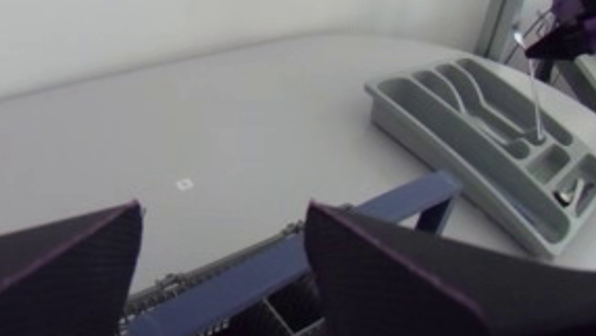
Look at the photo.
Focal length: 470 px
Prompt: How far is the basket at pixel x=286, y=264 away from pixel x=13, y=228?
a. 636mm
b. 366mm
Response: b.

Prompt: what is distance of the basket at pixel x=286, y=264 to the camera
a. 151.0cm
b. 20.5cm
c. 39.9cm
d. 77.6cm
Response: b.

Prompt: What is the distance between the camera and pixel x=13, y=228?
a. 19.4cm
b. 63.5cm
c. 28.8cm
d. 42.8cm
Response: d.

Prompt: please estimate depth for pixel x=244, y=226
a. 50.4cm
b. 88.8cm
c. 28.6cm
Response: a.

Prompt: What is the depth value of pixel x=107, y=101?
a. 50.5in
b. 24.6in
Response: b.

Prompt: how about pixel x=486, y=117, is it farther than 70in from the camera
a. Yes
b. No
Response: b.

